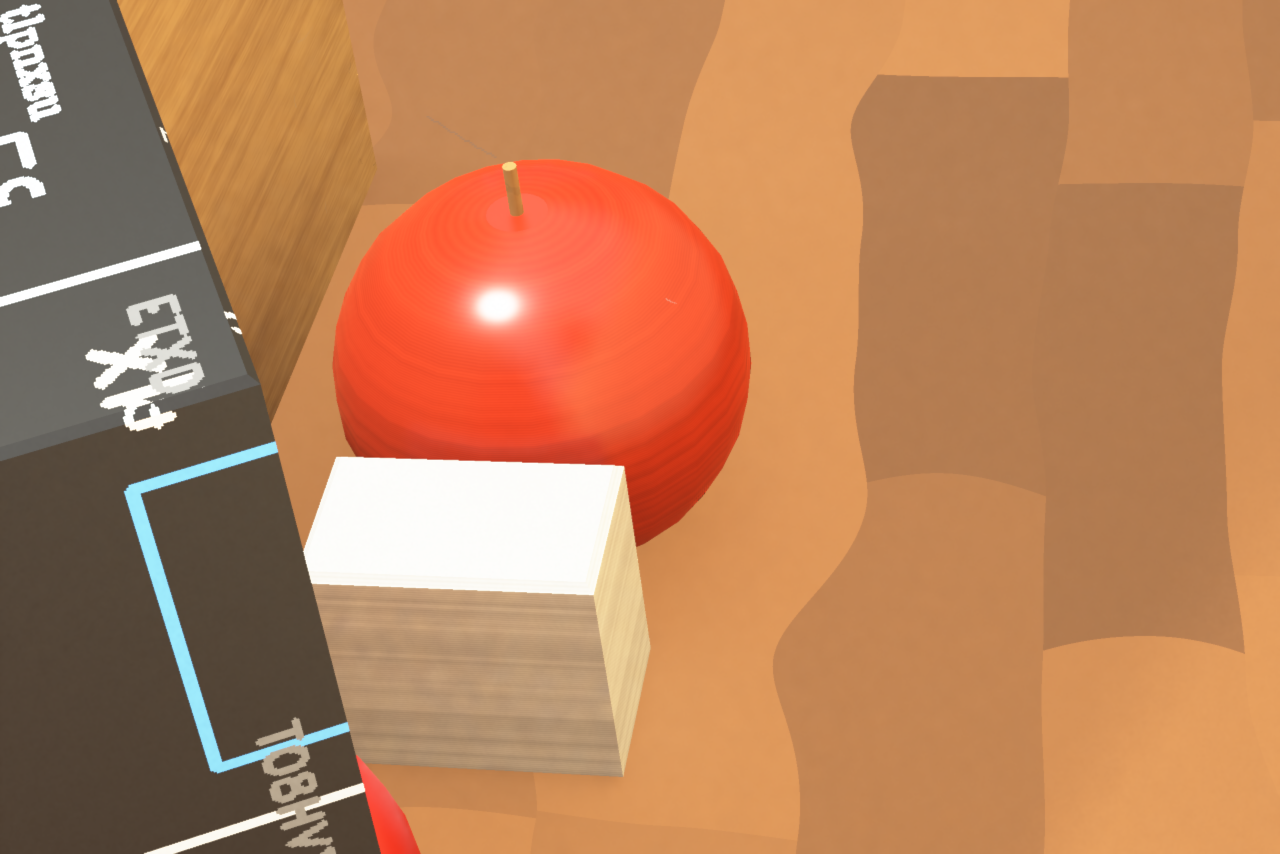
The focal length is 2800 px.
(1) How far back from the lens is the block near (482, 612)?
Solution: around 18.4 inches
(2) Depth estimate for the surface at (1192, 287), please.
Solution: around 22.6 inches
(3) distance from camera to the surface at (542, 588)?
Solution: around 18.2 inches
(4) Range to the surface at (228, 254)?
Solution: around 21.4 inches
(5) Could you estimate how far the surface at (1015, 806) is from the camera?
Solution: around 18.8 inches
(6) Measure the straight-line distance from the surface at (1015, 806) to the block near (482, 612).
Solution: around 3.8 inches
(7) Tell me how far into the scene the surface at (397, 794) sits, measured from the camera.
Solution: around 19.4 inches
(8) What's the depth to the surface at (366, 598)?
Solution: around 18.5 inches
